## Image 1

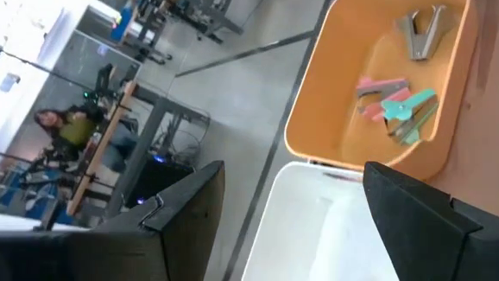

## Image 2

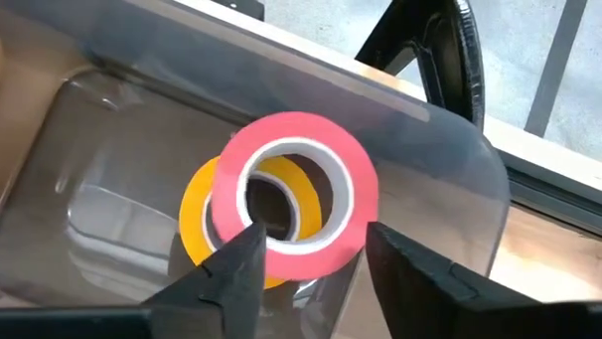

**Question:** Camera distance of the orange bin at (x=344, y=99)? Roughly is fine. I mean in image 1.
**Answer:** Roughly 34 cm.

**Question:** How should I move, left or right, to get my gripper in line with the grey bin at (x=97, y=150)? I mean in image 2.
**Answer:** Left.

